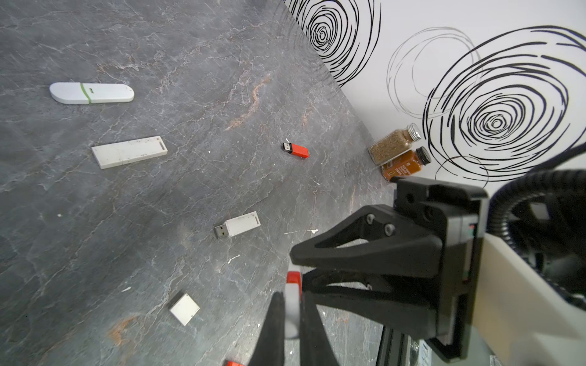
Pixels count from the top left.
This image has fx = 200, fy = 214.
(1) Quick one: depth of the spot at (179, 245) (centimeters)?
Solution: Maybe 19.6 centimeters.
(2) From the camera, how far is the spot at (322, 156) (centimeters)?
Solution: 40.3 centimeters from the camera.
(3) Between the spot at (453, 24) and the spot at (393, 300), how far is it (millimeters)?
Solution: They're about 616 millimeters apart.
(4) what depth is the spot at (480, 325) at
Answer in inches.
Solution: Somewhere near 4.3 inches.
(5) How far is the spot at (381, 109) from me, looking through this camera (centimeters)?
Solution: Close to 61.7 centimeters.
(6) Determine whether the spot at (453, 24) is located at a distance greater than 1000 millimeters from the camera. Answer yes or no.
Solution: No.
